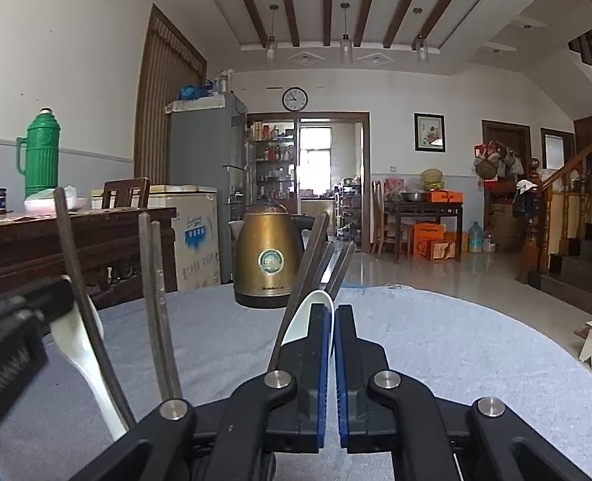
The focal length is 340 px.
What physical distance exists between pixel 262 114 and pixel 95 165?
3.123 m

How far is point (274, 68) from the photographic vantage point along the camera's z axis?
4459mm

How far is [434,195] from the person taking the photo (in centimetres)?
389.6

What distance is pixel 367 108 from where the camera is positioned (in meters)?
4.500

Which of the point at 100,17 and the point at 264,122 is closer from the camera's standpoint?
the point at 100,17

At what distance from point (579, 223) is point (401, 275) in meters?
1.980

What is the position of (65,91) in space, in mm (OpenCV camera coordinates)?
(-1402, -851, 1501)

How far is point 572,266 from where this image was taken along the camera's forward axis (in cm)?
216.6

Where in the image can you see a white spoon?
(90, 356)

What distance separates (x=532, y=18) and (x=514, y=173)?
2586mm

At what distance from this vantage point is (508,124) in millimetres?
4305

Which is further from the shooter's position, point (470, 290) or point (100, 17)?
point (470, 290)

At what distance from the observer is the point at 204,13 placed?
275.3 centimetres

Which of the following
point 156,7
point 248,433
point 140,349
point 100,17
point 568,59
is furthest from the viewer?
point 568,59

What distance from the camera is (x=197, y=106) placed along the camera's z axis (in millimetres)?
2920

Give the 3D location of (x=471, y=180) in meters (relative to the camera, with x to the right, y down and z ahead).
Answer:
(2.611, -0.883, 4.461)

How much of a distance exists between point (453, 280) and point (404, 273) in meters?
0.562

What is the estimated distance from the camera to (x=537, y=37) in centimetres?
287.1
